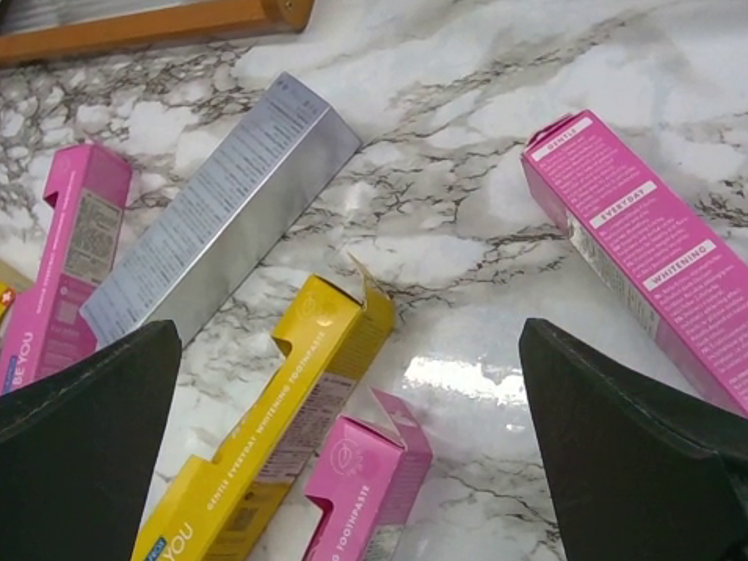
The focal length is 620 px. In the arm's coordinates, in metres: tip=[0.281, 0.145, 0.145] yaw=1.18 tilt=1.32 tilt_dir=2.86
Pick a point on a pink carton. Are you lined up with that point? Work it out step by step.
Pink carton: at (372, 469)
Spot straight below the gripper: (485, 417)
Offset right in the picture ≈ -0.037 m
Offset up in the picture ≈ -0.022 m
Picture right, in the arm's axes = (cos(yaw), sin(yaw)) = (cos(1.18), sin(1.18)) = (0.381, 0.925)
Picture up, in the arm's axes = (-sin(yaw), cos(yaw)) = (-0.925, 0.381)
Move = offset right × picture right + offset up × picture up = -0.037 × (0.381, 0.925) + (-0.022) × (-0.925, 0.381) = (0.006, -0.043) m
New position = tip + move = (0.281, 0.145) + (0.006, -0.043) = (0.287, 0.102) m
Length of the move = √(0.006² + (-0.043)²) = 0.043 m
Lined up (within 0.02 m)? 0.043 ≥ 0.02, so no
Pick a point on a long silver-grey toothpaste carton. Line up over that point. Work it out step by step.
Long silver-grey toothpaste carton: at (292, 141)
Spot straight below the gripper: (485, 417)
Offset right in the picture ≈ -0.074 m
Offset up in the picture ≈ 0.133 m
Picture right, in the arm's axes = (cos(yaw), sin(yaw)) = (cos(1.18), sin(1.18)) = (0.381, 0.925)
Picture up, in the arm's axes = (-sin(yaw), cos(yaw)) = (-0.925, 0.381)
Move = offset right × picture right + offset up × picture up = -0.074 × (0.381, 0.925) + 0.133 × (-0.925, 0.381) = (-0.151, -0.018) m
New position = tip + move = (0.281, 0.145) + (-0.151, -0.018) = (0.130, 0.127) m
Length of the move = √((-0.151)² + (-0.018)²) = 0.152 m
Lined up to begin with (within 0.02 m)? 0.152 ≥ 0.02, so no
